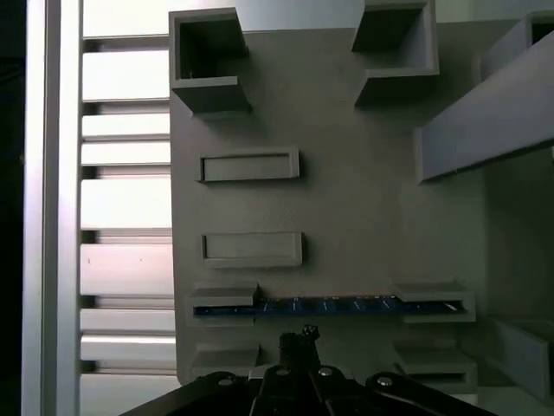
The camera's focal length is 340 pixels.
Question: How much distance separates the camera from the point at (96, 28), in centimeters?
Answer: 21.2 cm

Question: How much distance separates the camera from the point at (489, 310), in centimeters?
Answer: 19.0 cm

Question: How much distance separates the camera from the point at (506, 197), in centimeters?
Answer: 19.1 cm

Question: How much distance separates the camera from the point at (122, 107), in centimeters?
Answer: 21.2 cm

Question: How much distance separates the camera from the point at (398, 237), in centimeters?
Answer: 19.3 cm

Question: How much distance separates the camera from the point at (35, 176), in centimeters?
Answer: 21.1 cm

